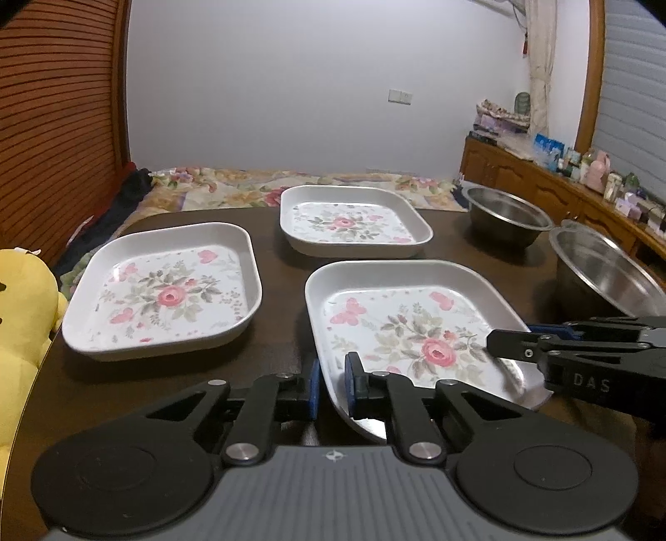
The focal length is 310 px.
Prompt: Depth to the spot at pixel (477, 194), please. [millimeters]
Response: The camera is 381 millimeters from the spot at pixel (477, 194).

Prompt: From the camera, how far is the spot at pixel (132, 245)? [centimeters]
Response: Roughly 23.7 centimeters.

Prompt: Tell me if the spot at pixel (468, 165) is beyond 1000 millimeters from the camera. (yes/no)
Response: Yes

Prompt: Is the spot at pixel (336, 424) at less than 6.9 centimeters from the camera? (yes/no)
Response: No

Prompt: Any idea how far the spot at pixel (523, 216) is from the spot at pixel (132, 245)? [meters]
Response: That's roughly 0.458 meters.

